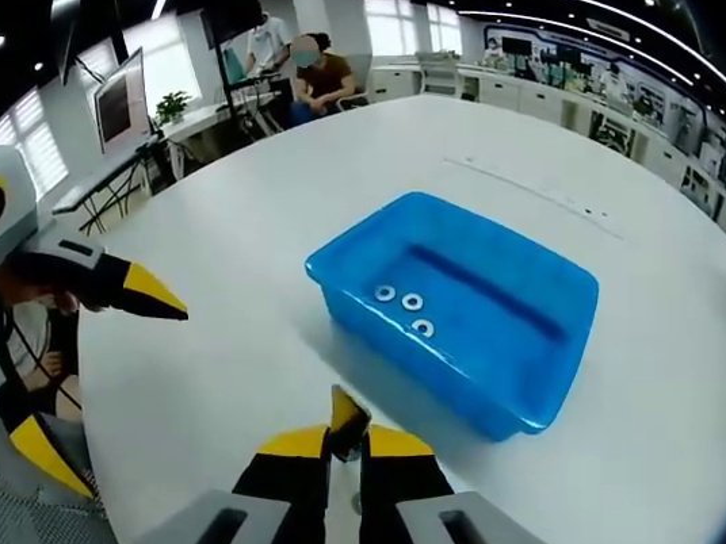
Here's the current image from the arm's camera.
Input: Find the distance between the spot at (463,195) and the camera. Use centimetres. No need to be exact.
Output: Around 33 cm
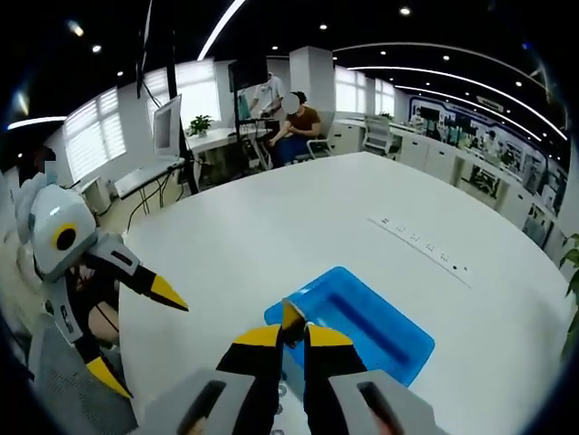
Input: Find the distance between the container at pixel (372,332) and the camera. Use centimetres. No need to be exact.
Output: Around 20 cm
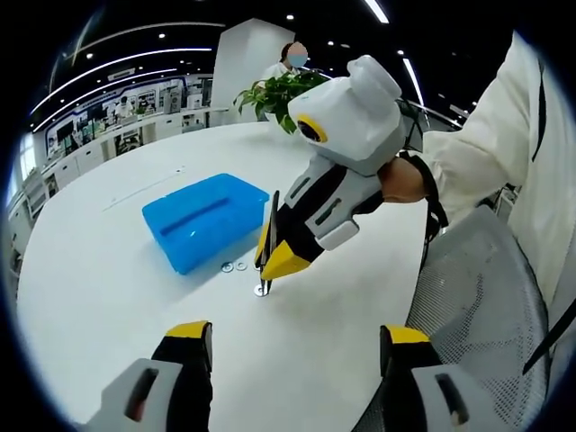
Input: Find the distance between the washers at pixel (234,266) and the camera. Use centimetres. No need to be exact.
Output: Around 24 cm
